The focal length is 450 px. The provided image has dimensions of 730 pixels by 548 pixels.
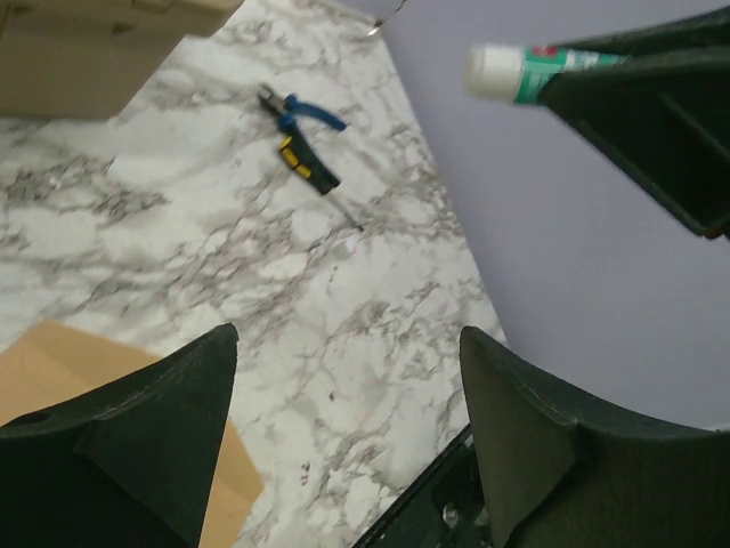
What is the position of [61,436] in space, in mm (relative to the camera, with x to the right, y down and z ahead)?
(-43, 22, 62)

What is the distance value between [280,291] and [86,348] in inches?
7.67

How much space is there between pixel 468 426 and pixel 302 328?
321 mm

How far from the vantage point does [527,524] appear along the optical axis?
0.087 m

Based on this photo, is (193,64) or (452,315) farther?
(452,315)

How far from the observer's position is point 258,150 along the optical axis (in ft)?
1.720

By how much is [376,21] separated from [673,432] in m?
0.989

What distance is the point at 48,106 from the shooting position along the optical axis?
340 mm

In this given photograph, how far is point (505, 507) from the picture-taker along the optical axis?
101 mm

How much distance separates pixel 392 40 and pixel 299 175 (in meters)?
0.506

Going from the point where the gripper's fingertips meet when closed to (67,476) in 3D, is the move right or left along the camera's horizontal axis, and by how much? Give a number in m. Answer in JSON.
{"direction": "left", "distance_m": 0.036}

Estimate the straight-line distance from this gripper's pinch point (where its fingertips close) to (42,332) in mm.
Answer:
277

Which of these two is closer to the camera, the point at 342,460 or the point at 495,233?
the point at 342,460

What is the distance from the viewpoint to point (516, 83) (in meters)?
0.155

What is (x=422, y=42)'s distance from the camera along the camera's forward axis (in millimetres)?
863

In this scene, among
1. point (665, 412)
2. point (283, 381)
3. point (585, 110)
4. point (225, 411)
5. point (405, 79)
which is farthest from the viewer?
point (405, 79)

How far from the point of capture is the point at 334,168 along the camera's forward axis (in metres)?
0.622

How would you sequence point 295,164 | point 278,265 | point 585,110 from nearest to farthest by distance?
point 585,110 < point 278,265 < point 295,164

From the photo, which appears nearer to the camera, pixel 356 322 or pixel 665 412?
pixel 356 322

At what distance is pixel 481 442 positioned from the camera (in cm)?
12.0

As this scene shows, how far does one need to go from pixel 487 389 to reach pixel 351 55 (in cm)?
76.8

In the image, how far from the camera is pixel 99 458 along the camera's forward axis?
70 millimetres

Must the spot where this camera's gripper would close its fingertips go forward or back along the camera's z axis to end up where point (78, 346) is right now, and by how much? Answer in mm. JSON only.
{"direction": "forward", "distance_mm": 176}

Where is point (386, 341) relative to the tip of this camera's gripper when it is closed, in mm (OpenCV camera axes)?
(29, 62, 435)

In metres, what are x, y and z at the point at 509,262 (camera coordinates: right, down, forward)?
(0.262, -0.033, 0.834)

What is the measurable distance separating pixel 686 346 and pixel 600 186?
283 mm

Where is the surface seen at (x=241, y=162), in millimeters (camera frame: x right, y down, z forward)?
(-143, -130, 498)
